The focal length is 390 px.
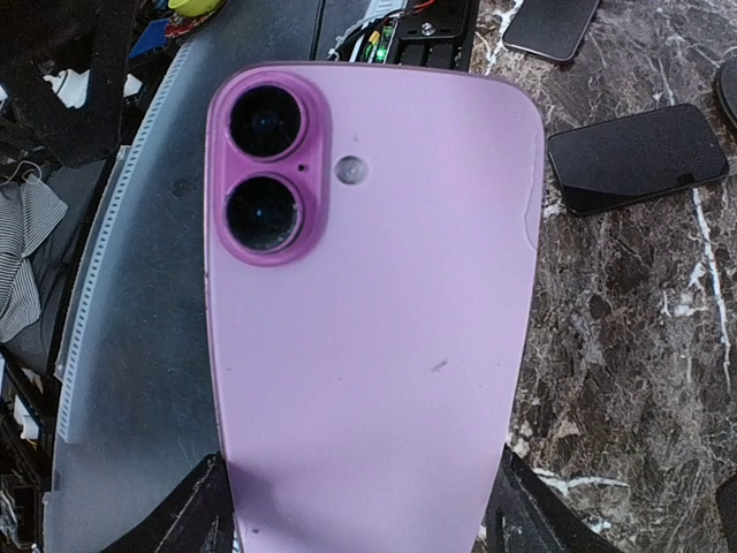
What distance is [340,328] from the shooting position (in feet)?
0.263

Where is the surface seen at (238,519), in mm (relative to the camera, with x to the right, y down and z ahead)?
(-32, 64, 89)

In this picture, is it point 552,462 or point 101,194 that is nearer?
point 552,462

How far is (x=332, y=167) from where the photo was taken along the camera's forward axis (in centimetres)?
7.4

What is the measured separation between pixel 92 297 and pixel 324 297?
54.7 centimetres

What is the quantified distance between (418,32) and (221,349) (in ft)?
1.261

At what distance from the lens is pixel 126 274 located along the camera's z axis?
449 millimetres

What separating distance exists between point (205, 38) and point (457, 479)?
0.672 m

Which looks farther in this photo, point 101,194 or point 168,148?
point 101,194

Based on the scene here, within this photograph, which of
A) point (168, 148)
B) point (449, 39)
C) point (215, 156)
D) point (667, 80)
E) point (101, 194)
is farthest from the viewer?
point (101, 194)

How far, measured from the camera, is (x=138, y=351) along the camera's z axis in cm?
40.6

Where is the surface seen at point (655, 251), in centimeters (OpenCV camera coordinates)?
(21.1, -1.8, 22.4)

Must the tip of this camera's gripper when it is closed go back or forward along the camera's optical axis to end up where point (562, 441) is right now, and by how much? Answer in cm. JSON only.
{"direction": "forward", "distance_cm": 13.1}

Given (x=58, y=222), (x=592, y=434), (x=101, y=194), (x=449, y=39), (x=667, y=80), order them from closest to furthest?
1. (x=592, y=434)
2. (x=667, y=80)
3. (x=449, y=39)
4. (x=101, y=194)
5. (x=58, y=222)

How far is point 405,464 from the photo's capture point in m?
0.087

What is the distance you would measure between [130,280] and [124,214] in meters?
0.110

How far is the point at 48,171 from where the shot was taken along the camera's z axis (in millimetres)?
747

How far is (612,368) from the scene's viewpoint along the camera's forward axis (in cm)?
22.2

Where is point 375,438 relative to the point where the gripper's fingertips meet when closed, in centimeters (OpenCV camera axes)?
(0.4, -1.5, -0.8)

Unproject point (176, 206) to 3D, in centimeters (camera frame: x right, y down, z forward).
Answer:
(-21.5, -8.4, 43.2)

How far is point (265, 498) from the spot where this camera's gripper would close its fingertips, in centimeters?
2.5

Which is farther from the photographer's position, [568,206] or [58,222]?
[58,222]

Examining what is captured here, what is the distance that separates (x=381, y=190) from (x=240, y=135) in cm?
3.0

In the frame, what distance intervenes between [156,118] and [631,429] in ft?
2.209

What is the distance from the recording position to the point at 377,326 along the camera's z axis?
0.264 feet

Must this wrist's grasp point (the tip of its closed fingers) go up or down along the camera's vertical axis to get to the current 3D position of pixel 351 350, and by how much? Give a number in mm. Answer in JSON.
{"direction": "up", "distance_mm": 37}

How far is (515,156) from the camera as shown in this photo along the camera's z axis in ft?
0.244
